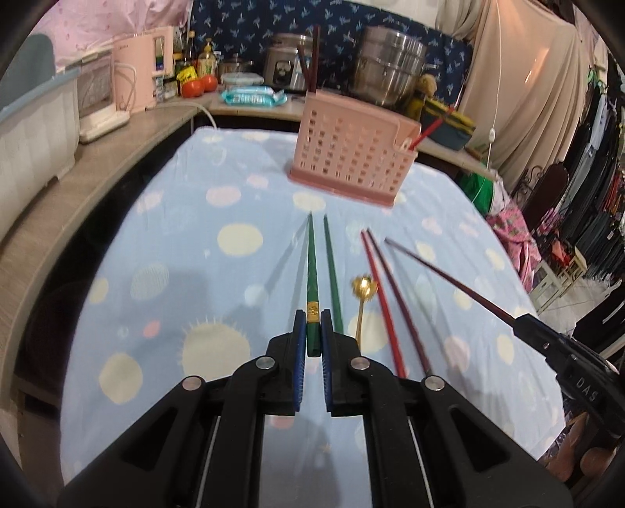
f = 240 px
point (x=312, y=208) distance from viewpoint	33cm
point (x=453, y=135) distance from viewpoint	70cm
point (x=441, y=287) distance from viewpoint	29cm
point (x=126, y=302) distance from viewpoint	18cm
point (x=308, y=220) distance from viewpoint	32cm
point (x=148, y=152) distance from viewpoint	34cm
